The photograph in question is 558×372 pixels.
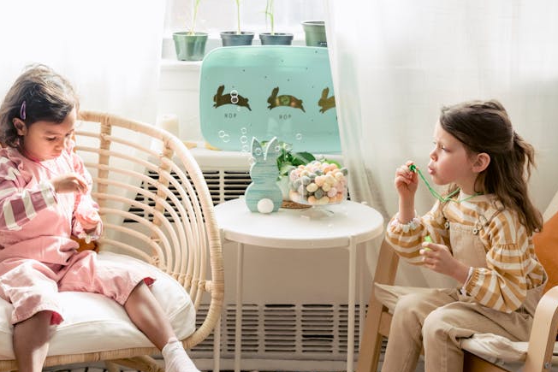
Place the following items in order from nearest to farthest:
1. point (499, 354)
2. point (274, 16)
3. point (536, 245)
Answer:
point (499, 354) < point (536, 245) < point (274, 16)

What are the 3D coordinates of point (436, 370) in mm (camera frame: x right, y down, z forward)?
(349, 411, 1888)

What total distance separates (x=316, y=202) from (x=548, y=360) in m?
0.70

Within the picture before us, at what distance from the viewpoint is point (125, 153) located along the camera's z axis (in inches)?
94.2

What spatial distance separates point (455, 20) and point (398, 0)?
0.56ft

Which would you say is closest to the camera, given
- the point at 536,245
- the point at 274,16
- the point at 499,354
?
the point at 499,354

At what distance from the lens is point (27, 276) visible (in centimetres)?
191

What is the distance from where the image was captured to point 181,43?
8.67 ft

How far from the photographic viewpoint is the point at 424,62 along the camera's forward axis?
2.39 m

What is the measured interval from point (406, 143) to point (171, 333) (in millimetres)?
926

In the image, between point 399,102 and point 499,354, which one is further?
point 399,102

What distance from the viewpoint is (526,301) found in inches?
77.8

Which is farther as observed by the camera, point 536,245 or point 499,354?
point 536,245

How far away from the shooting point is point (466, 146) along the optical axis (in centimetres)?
191

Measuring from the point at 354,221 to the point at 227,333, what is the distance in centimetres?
65

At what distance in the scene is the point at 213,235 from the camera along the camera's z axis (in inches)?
79.6

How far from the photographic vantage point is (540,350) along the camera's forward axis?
1740 millimetres

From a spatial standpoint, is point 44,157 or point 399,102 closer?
point 44,157

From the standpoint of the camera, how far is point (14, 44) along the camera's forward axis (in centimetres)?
229

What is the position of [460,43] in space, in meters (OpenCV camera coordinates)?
(0.51, -0.40, 2.38)

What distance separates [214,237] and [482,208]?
0.63m

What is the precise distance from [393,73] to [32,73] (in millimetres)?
988

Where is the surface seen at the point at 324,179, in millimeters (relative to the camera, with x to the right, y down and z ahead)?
(117, -17, 2161)
